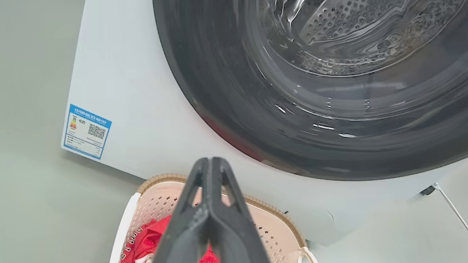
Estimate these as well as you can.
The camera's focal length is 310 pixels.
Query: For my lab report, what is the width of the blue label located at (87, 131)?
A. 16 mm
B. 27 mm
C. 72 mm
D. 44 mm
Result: C. 72 mm
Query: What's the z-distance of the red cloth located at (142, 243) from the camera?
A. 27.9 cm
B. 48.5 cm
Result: B. 48.5 cm
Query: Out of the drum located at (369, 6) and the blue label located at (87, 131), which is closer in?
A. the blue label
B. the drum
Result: B. the drum
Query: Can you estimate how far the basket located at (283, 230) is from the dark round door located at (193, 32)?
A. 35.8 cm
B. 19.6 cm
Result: A. 35.8 cm
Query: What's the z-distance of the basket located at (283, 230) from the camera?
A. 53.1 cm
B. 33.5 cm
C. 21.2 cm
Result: A. 53.1 cm
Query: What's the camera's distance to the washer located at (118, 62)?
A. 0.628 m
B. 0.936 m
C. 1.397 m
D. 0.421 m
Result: D. 0.421 m
